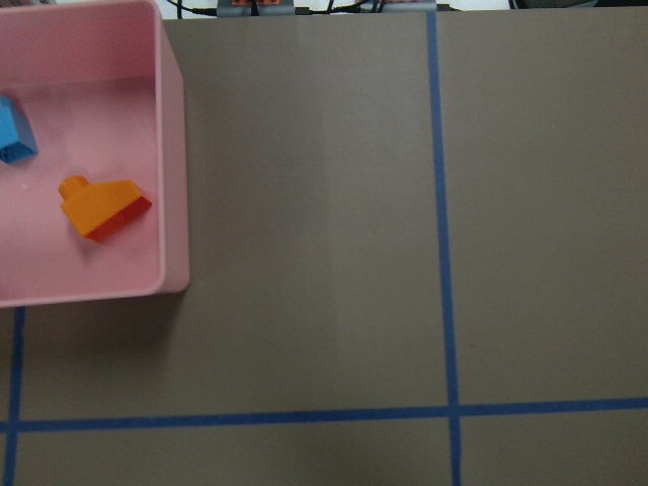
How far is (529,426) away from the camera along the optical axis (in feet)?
1.373

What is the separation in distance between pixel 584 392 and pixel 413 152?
0.272 metres

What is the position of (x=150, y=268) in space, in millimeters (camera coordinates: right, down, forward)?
(-163, 26, 437)

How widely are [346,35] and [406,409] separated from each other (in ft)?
1.222

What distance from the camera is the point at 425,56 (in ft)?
1.578

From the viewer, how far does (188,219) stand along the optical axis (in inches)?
17.59

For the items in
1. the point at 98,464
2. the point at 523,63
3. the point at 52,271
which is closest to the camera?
the point at 98,464

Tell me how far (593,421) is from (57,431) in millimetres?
479

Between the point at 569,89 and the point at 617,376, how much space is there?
283 mm

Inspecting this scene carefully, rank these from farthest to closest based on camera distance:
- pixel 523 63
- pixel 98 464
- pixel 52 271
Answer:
pixel 523 63 → pixel 52 271 → pixel 98 464

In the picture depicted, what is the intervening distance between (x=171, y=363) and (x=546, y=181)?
0.395 meters

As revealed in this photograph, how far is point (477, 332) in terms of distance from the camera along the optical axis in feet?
1.419

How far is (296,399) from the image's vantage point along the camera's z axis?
1.378 feet

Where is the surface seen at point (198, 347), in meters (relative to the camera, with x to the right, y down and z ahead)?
(-0.115, 0.097, 0.427)

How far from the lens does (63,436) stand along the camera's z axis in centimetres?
41.2

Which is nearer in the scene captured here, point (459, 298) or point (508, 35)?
point (459, 298)

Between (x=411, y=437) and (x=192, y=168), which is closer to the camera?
(x=411, y=437)

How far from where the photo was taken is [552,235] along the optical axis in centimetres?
44.9

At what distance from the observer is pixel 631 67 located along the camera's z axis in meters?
0.482

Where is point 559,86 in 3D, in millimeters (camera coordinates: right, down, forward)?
(239, -158, 477)

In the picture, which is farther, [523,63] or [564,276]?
[523,63]

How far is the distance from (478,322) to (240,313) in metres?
0.220

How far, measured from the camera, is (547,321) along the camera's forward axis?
435 millimetres
